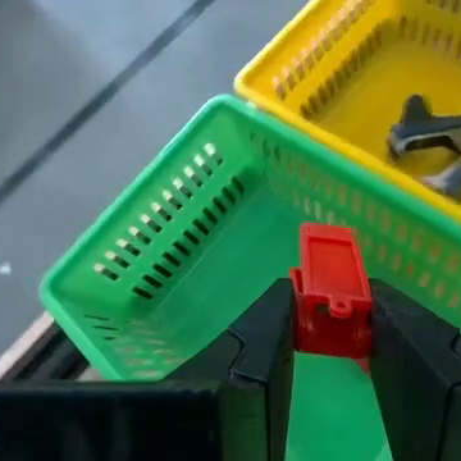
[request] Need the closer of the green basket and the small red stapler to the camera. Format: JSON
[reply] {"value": "small red stapler"}
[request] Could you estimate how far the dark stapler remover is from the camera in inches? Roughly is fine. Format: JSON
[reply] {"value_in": 7}
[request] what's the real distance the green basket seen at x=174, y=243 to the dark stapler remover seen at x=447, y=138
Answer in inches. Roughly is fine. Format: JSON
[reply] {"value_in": 5}
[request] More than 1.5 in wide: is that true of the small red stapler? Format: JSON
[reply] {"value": false}
